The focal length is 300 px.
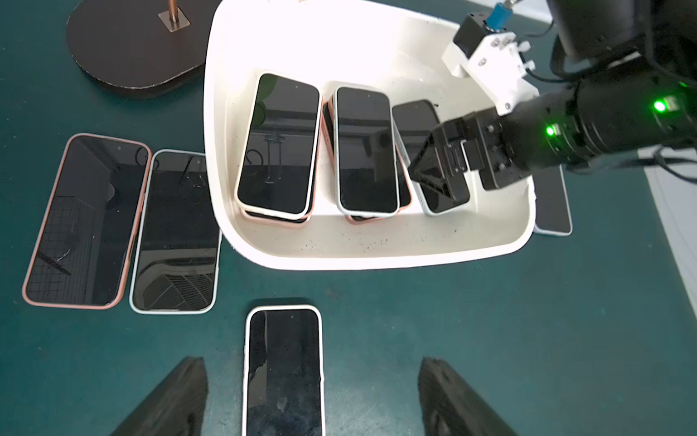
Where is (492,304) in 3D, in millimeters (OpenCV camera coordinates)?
(178, 101, 414)

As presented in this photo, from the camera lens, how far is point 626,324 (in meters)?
0.50

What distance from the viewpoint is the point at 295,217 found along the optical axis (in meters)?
0.30

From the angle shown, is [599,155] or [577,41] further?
[599,155]

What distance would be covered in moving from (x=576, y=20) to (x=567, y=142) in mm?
72

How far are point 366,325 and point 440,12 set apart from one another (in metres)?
0.49

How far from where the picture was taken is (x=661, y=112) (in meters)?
0.18

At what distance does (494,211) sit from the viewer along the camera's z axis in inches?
15.67

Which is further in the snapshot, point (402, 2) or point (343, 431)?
point (402, 2)

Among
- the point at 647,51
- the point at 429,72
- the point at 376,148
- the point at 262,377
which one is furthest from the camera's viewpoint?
the point at 429,72

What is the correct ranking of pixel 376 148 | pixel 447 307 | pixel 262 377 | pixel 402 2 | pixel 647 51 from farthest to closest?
pixel 402 2, pixel 447 307, pixel 376 148, pixel 262 377, pixel 647 51

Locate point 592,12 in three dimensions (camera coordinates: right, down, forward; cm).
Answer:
(13.3, -10.6, 17.9)

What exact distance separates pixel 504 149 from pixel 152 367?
35.1cm

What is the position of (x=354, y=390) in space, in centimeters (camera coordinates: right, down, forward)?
(0.4, 16.4, 32.2)

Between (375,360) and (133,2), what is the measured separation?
0.46 m

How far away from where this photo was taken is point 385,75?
429 millimetres

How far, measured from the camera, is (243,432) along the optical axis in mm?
273

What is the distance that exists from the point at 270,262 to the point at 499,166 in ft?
0.66

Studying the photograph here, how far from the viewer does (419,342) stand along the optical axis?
0.36 metres

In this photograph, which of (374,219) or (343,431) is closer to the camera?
(343,431)

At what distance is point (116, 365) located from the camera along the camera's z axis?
0.810 feet

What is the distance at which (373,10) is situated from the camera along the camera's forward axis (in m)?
0.35

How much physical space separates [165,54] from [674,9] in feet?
1.28
